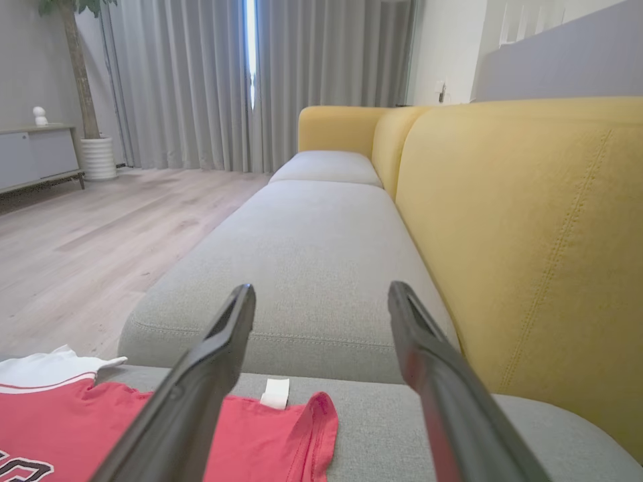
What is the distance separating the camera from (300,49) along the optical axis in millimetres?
3167

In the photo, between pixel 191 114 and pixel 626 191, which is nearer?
pixel 626 191

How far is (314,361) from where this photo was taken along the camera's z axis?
0.47m

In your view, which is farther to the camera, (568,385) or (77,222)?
(77,222)

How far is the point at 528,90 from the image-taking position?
105.5 cm

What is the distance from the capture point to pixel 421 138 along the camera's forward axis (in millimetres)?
1108

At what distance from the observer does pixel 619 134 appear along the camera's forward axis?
13.76 inches

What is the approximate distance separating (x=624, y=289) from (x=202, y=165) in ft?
12.18

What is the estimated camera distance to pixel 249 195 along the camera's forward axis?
2.61m

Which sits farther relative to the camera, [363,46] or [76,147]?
[363,46]

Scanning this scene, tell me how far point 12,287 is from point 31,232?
692 millimetres

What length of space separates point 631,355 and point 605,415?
0.10 metres

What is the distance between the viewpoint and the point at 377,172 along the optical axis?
77.42 inches

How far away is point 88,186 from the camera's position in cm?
273.3

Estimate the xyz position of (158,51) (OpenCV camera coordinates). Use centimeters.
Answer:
(-156.7, -181.4, 324.5)

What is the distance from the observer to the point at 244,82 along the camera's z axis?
129.67 inches

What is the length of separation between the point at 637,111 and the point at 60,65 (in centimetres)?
368.9

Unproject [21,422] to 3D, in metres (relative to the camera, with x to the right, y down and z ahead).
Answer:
(-0.268, 0.161, 0.267)

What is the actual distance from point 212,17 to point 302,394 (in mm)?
3685

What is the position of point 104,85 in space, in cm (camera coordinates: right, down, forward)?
(-214.4, -154.0, 330.0)

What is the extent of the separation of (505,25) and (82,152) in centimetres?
291.9

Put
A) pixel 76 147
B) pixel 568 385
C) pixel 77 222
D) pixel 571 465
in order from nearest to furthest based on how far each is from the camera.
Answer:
1. pixel 571 465
2. pixel 568 385
3. pixel 77 222
4. pixel 76 147

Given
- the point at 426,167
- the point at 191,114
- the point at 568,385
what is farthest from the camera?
the point at 191,114
